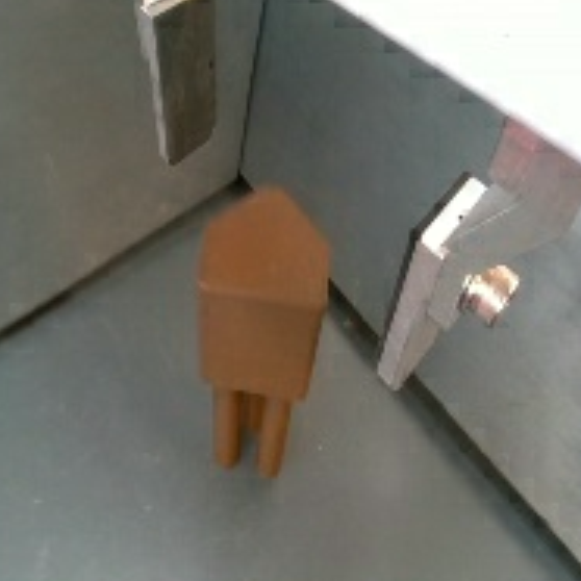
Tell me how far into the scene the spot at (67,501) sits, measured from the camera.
The depth is 20.3cm.
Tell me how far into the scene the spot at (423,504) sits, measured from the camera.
The depth is 22.7cm.
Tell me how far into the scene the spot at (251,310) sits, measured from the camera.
The depth is 14.9cm.
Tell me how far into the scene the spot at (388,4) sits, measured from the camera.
The depth is 7.9cm.
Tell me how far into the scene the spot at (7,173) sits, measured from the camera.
The depth is 23.3cm.
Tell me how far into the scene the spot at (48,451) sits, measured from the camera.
The depth is 21.4cm.
